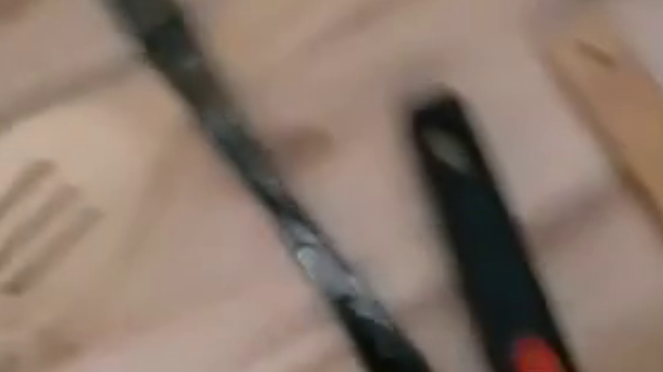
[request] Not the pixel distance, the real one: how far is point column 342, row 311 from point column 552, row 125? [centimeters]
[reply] 10.0 cm
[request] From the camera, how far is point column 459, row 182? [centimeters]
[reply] 25.9 cm
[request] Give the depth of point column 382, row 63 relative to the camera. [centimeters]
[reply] 28.4 cm
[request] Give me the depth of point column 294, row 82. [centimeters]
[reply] 28.2 cm
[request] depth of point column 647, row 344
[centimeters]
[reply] 26.1 cm
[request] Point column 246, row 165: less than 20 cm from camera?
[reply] Nope
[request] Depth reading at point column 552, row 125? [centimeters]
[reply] 27.9 cm
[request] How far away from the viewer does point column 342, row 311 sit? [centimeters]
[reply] 26.3 cm
